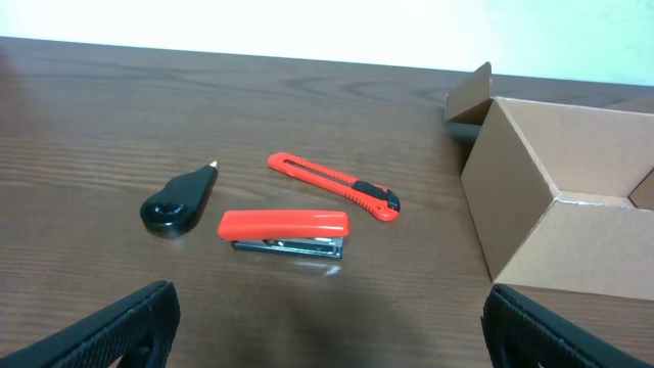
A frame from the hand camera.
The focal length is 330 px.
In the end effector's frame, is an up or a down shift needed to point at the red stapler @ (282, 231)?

down

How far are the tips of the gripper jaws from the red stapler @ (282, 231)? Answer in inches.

6.5

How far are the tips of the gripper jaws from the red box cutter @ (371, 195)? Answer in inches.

9.0

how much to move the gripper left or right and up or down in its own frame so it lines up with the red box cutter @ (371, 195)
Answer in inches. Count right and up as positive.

1.6, -3.1

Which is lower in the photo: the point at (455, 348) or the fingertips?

the point at (455, 348)

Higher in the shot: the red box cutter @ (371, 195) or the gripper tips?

the red box cutter @ (371, 195)

